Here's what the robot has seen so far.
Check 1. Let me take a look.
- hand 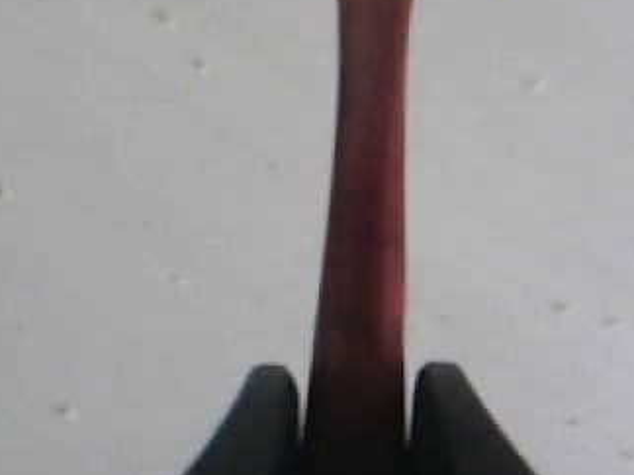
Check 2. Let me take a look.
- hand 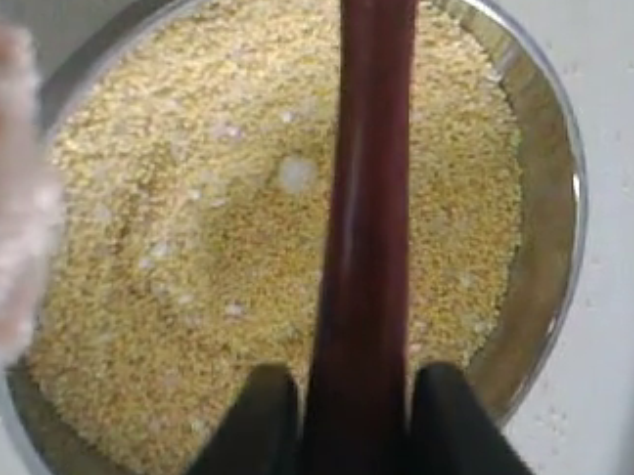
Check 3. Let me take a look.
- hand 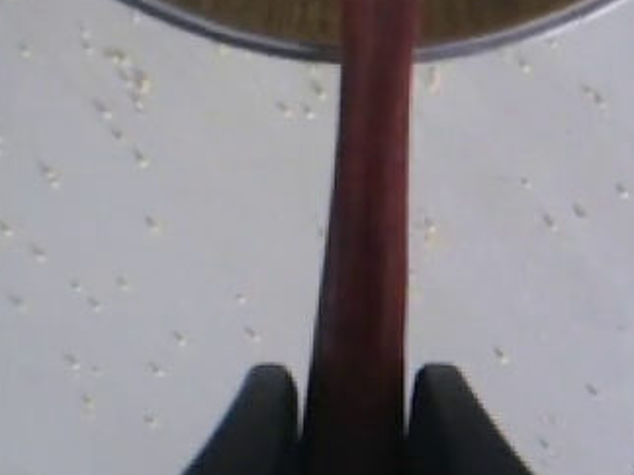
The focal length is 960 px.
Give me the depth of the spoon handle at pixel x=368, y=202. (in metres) 0.106 meters
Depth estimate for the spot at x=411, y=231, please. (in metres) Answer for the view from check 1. 0.188 meters
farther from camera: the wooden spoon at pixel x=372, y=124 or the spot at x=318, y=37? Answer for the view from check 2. the spot at x=318, y=37
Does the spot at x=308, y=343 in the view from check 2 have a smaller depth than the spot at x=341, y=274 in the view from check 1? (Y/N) N
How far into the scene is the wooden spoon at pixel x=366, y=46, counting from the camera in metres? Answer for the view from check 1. 0.106 meters
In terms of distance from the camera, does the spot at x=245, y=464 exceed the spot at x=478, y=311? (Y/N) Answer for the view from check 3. N
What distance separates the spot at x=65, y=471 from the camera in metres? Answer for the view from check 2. 0.198 meters
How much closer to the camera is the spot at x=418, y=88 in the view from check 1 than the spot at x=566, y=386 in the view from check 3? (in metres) 0.056 meters
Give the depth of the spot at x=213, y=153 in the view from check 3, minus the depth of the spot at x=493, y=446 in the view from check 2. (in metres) 0.111 meters
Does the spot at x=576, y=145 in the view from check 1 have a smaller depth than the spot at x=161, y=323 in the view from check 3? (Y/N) Y
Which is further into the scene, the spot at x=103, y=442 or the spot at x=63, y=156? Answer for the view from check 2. the spot at x=103, y=442
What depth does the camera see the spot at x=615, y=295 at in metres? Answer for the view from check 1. 0.205 meters
